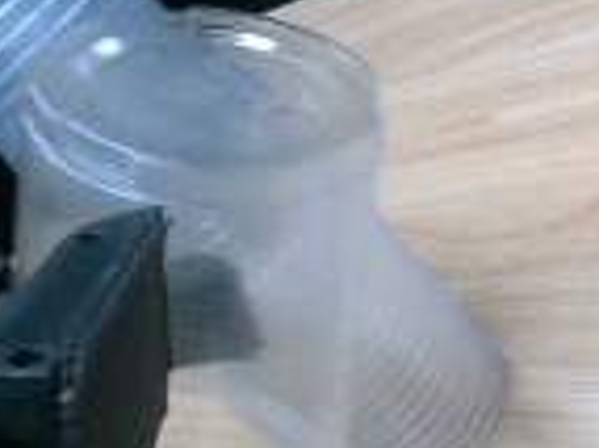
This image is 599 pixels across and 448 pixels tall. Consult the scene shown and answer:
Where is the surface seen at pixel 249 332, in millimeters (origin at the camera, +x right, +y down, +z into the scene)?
(-7, 16, 132)

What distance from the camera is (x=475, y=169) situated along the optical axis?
36.9 cm

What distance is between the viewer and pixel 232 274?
13.0 centimetres

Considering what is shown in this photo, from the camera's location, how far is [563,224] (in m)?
0.310

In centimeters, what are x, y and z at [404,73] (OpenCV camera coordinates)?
(5.5, -7.9, 47.6)

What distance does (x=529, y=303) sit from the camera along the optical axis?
294 mm

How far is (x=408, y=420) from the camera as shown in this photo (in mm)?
246

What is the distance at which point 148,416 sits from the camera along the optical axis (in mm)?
92

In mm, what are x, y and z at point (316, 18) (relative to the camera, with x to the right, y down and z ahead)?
(12, -140, 626)

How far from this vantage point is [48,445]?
7.0 centimetres

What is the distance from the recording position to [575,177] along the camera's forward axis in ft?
1.060

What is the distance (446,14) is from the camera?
1.617 feet
